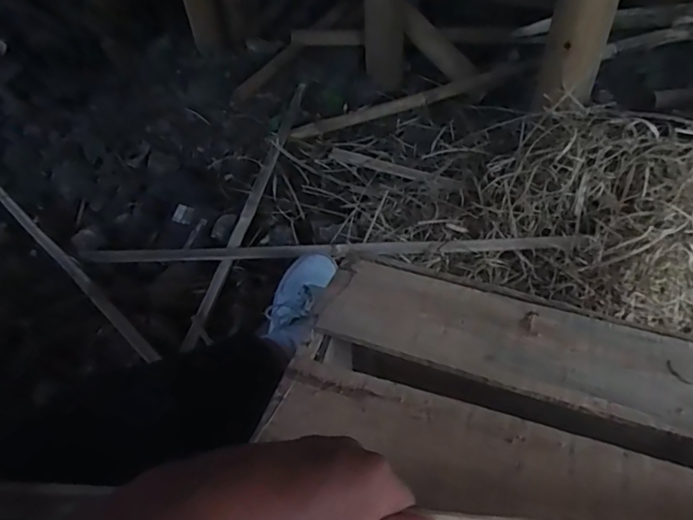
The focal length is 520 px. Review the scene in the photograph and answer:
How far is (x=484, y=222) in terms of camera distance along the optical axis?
95.2 cm

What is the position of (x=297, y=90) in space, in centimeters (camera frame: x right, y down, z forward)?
(-12.1, -42.3, 129.8)

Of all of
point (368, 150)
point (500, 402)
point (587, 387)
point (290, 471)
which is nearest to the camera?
point (290, 471)

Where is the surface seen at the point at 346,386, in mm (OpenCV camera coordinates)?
(0, 95, 394)

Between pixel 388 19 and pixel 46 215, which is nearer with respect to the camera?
pixel 46 215

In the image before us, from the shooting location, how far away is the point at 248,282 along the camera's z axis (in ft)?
3.066

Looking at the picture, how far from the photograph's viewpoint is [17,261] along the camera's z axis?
102.7cm

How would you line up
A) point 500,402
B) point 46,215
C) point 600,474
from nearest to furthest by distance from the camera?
1. point 600,474
2. point 500,402
3. point 46,215

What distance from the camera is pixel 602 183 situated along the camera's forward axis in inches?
34.76

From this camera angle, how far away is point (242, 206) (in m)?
1.053

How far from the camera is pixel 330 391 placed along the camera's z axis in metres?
0.391

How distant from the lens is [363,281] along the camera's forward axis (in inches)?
18.65

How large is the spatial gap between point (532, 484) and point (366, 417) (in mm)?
117

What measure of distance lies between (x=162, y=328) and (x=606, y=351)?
0.680m

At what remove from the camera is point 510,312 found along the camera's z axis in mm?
441

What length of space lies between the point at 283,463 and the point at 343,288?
217 millimetres

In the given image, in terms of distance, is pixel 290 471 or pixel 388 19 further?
pixel 388 19

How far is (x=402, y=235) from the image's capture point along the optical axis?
966mm

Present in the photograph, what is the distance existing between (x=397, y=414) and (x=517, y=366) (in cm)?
10.5

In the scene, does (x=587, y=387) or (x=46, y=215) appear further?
(x=46, y=215)

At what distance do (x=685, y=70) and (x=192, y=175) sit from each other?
1.221m

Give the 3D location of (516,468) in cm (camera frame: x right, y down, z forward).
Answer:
(11.3, 13.8, 34.5)

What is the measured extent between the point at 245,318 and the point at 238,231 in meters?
0.187
